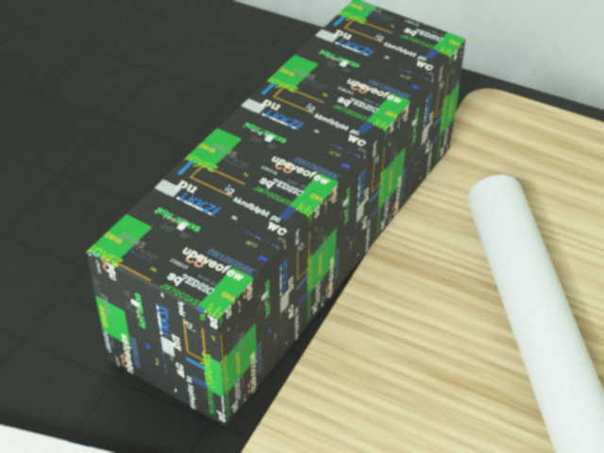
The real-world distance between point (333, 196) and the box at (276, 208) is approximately 2.6 cm.
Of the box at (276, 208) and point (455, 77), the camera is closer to the box at (276, 208).
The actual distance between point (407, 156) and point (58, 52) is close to 21.9 cm.
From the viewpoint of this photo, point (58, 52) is 57.4 cm away.
